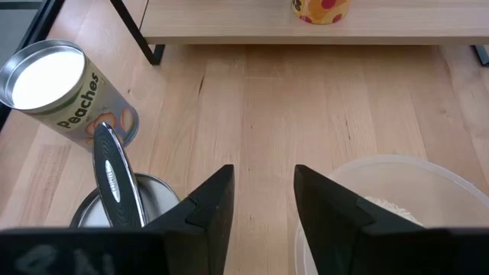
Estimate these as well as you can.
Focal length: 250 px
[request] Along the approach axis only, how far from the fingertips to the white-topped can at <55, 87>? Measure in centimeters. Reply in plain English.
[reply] Measured along the approach axis, the fingertips are short of the white-topped can at <55, 87> by 9.1 centimeters.
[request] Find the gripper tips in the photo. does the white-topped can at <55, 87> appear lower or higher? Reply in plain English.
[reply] In the photo, the white-topped can at <55, 87> appears higher than the gripper tips.
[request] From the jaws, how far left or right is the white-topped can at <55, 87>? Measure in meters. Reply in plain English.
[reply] To be in line with the white-topped can at <55, 87>, the fingertips should slide 0.155 meters left.
